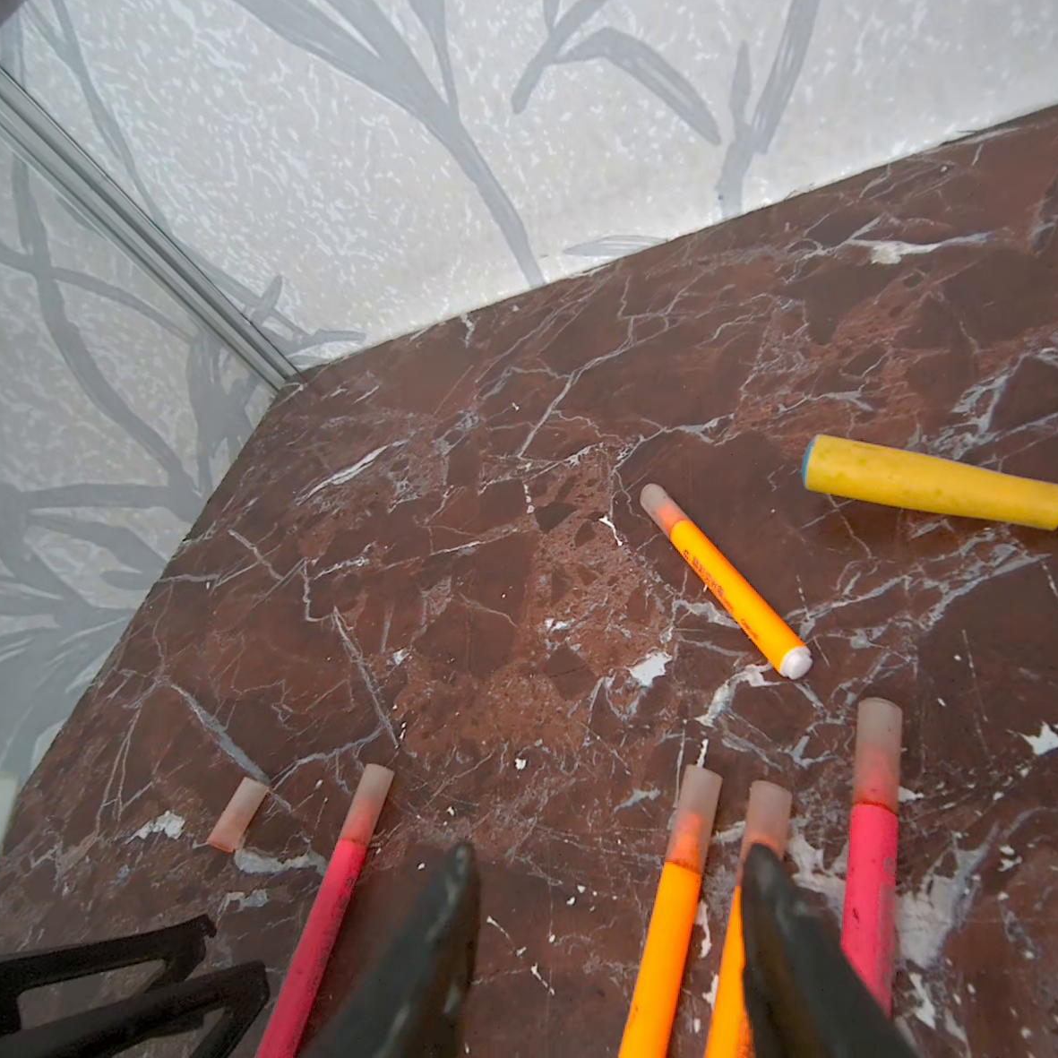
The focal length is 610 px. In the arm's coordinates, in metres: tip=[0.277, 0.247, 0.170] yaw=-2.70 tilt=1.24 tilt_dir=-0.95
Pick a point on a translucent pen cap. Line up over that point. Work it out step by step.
Translucent pen cap: at (661, 507)
Spot straight below the gripper: (816, 989)
Offset right in the picture ≈ -0.032 m
Offset up in the picture ≈ 0.206 m
Picture right, in the arm's axes = (cos(yaw), sin(yaw)) = (cos(-2.70), sin(-2.70)) = (-0.904, -0.427)
Picture up, in the arm's axes = (-sin(yaw), cos(yaw)) = (0.427, -0.904)
Move = offset right × picture right + offset up × picture up = -0.032 × (-0.904, -0.427) + 0.206 × (0.427, -0.904) = (0.117, -0.173) m
Target = tip + move = (0.277, 0.247) + (0.117, -0.173) = (0.394, 0.074) m
Distance to move = √(0.117² + (-0.173)²) = 0.209 m
Already lined up (within 0.02 m)? 0.209 ≥ 0.02, so no
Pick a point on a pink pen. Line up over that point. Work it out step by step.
Pink pen: at (321, 929)
Spot straight below the gripper: (816, 989)
Offset right in the picture ≈ -0.221 m
Offset up in the picture ≈ 0.033 m
Picture right, in the arm's axes = (cos(yaw), sin(yaw)) = (cos(-2.70), sin(-2.70)) = (-0.904, -0.427)
Picture up, in the arm's axes = (-sin(yaw), cos(yaw)) = (0.427, -0.904)
Move = offset right × picture right + offset up × picture up = -0.221 × (-0.904, -0.427) + 0.033 × (0.427, -0.904) = (0.214, 0.065) m
Target = tip + move = (0.277, 0.247) + (0.214, 0.065) = (0.491, 0.312) m
Distance to move = √(0.214² + 0.065²) = 0.224 m
Already lined up (within 0.02 m)? 0.224 ≥ 0.02, so no
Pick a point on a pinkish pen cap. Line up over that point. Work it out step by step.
Pinkish pen cap: at (374, 783)
Spot straight below the gripper: (816, 989)
Offset right in the picture ≈ -0.210 m
Offset up in the picture ≈ 0.096 m
Picture right, in the arm's axes = (cos(yaw), sin(yaw)) = (cos(-2.70), sin(-2.70)) = (-0.904, -0.427)
Picture up, in the arm's axes = (-sin(yaw), cos(yaw)) = (0.427, -0.904)
Move = offset right × picture right + offset up × picture up = -0.210 × (-0.904, -0.427) + 0.096 × (0.427, -0.904) = (0.231, 0.003) m
Target = tip + move = (0.277, 0.247) + (0.231, 0.003) = (0.508, 0.250) m
Distance to move = √(0.231² + 0.003²) = 0.231 m
Already lined up (within 0.02 m)? 0.231 ≥ 0.02, so no
